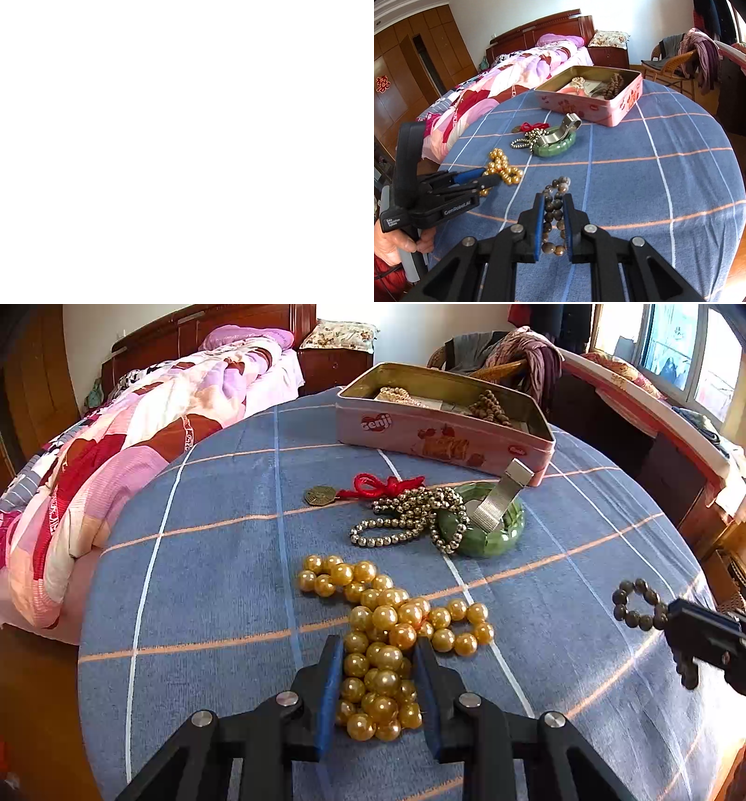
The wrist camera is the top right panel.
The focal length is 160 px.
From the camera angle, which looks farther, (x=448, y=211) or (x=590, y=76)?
(x=590, y=76)

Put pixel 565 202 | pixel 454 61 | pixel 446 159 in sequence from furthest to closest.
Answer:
pixel 454 61 → pixel 446 159 → pixel 565 202

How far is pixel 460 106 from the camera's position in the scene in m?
0.800

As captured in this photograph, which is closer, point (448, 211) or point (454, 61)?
point (448, 211)

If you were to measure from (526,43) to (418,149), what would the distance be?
265.3cm

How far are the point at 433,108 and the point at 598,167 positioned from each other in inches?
55.86

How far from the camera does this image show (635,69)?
1.934m

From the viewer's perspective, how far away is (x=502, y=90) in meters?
0.840

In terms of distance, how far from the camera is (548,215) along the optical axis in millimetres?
109

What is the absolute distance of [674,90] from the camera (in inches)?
10.55

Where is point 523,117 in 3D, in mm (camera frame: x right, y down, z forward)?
(-79, -75, 341)

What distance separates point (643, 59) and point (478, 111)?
234.4 cm

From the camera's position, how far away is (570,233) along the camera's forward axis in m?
0.073

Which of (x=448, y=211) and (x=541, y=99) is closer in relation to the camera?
(x=448, y=211)

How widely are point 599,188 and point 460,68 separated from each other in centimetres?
368.7

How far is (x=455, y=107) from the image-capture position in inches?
36.71

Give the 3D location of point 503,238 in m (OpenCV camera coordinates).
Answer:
(-0.027, 0.042, 0.064)

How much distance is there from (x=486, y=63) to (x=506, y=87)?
2444 mm

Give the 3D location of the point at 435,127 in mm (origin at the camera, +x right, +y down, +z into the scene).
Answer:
(-845, -170, 824)

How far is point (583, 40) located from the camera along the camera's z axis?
1.686 m

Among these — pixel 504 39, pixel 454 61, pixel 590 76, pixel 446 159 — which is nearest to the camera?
pixel 446 159

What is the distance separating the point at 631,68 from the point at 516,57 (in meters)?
1.637

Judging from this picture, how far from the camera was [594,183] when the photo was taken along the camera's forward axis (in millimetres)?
177
